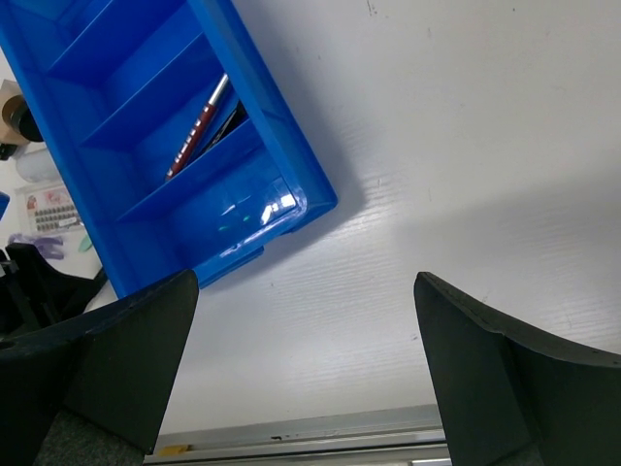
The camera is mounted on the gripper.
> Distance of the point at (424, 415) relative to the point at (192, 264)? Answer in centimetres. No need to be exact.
26 centimetres
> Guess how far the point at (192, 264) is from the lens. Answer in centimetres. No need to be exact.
39 centimetres
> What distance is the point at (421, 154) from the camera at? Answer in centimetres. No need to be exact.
31 centimetres
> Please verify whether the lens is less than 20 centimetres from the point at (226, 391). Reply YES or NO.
NO
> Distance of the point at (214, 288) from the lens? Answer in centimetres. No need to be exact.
39 centimetres
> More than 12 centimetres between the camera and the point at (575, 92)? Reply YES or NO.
YES
